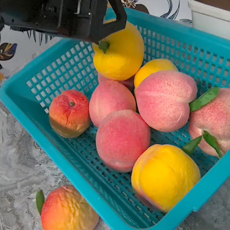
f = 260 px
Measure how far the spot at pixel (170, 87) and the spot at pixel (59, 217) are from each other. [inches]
7.7 in
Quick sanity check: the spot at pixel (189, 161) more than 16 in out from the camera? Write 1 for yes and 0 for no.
0
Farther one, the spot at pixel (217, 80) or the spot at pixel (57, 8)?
the spot at pixel (217, 80)
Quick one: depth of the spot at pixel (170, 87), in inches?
12.4 in
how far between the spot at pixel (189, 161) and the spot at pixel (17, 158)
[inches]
12.5 in
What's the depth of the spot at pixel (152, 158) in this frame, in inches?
11.5 in
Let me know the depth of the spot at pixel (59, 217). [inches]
11.5 in
